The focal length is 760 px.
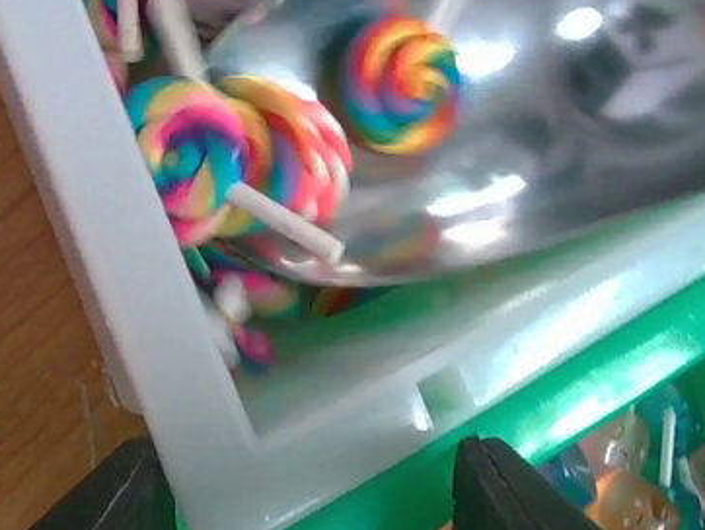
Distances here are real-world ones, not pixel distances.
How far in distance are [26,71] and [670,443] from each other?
190 millimetres

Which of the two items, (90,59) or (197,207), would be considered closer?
(90,59)

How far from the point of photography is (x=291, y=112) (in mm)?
119

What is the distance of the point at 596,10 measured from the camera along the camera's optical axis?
135 millimetres

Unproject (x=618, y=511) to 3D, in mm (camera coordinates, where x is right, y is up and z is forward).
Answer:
(66, -62, 199)

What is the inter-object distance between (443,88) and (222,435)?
0.232 feet

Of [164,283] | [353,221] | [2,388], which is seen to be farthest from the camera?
[2,388]

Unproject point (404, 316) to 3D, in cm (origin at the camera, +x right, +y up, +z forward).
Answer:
(0.8, -0.8, 12.4)

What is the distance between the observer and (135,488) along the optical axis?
3.11 inches

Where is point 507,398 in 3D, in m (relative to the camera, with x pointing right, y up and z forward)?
(0.021, -0.018, 0.109)

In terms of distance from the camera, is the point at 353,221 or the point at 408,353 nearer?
the point at 408,353

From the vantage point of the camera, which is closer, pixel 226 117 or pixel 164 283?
pixel 164 283

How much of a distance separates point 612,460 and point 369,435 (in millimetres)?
132

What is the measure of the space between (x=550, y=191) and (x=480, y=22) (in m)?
0.032

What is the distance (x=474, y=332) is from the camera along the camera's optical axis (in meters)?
0.105

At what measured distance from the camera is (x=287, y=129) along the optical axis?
0.119 meters

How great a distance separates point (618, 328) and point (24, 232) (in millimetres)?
114

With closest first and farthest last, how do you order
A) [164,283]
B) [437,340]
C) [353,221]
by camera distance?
[164,283] < [437,340] < [353,221]

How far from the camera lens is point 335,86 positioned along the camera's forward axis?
0.412 feet

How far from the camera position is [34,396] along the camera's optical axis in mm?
150

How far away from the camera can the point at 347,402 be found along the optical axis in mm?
94

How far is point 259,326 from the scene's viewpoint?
0.131 meters

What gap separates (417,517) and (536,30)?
0.277 feet
